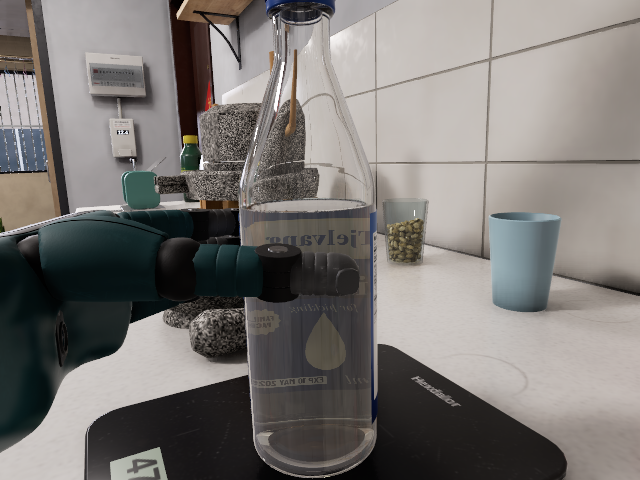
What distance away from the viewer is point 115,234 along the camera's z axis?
5.73 inches

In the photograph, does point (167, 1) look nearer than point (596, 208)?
No

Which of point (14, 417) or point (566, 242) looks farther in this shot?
point (566, 242)

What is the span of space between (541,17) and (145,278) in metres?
0.633

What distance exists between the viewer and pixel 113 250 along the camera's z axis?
0.469 feet

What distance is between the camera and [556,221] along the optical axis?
44.3 centimetres

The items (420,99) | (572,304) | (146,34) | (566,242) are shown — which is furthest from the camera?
(146,34)

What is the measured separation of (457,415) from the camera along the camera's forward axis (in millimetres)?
254

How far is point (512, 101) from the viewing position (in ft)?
2.060

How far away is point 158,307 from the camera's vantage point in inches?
8.97

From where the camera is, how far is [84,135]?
273.1 cm

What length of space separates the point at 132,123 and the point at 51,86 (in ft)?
1.564

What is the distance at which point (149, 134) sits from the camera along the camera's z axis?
290.1cm

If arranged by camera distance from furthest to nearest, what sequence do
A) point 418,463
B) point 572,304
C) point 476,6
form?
point 476,6 → point 572,304 → point 418,463

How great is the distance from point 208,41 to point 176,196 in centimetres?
129.5

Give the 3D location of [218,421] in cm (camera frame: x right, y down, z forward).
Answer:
(-5.9, 10.6, 25.5)

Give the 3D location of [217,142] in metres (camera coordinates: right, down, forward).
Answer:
(-0.183, -0.174, 0.781)

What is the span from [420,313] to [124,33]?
2.981 m

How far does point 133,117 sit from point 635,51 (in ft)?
9.486

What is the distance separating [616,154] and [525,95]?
0.153m

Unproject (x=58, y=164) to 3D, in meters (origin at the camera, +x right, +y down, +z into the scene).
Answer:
(-1.607, -0.464, 2.683)

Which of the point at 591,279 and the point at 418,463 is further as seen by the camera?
the point at 591,279

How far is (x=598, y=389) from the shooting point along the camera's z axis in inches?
12.21
